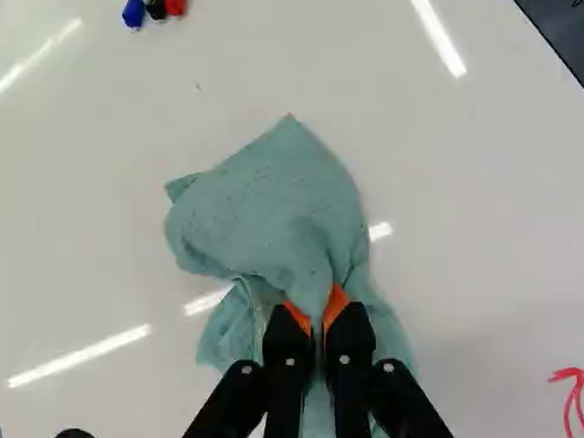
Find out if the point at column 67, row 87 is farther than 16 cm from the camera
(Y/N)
Y

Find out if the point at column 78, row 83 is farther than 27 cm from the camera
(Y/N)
Y

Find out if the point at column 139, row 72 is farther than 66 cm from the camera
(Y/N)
N

